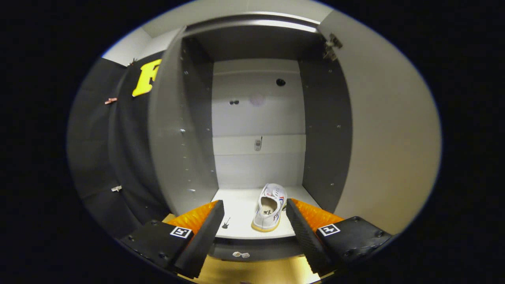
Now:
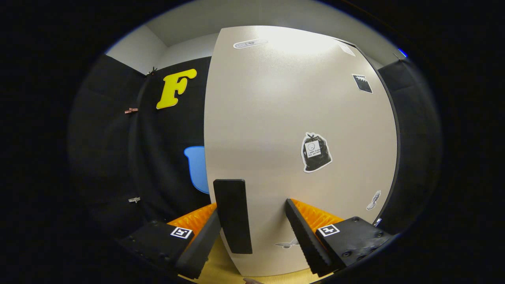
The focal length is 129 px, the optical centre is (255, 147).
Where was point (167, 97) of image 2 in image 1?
[142, 84]
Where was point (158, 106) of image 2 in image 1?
[133, 94]
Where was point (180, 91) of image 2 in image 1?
[153, 78]
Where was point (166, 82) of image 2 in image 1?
[143, 71]
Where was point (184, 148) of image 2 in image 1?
hidden
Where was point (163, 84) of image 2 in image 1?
[139, 73]
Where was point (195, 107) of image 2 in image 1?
hidden
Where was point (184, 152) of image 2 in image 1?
hidden
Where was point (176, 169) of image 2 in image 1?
[150, 155]
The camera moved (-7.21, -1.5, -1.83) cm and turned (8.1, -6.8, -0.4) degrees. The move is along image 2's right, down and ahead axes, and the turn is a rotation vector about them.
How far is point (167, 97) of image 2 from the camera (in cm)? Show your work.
Match in image 1: (142, 84)
Lens distortion: too large to triangulate
Depth ≈ 57.9 cm
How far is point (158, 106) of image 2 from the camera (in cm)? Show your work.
Match in image 1: (133, 94)
Lens distortion: too large to triangulate
Depth ≈ 57.1 cm
